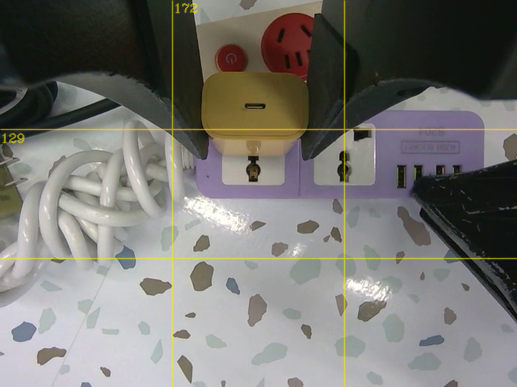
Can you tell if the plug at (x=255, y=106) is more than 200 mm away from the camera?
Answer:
no
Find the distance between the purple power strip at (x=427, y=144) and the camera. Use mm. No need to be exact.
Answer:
about 172 mm
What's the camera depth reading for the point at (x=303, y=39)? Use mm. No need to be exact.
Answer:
about 170 mm
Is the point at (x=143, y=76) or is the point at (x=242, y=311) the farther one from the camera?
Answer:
the point at (x=242, y=311)
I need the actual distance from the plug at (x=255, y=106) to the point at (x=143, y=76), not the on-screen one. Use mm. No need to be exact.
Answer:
about 70 mm
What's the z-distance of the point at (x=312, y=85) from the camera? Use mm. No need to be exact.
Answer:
about 120 mm
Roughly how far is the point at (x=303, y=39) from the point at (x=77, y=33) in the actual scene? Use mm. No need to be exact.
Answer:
about 149 mm
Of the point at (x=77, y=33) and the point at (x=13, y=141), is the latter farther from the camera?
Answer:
yes
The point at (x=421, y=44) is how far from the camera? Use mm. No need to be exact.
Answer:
about 50 mm
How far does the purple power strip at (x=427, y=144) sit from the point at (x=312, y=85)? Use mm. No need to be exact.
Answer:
about 92 mm
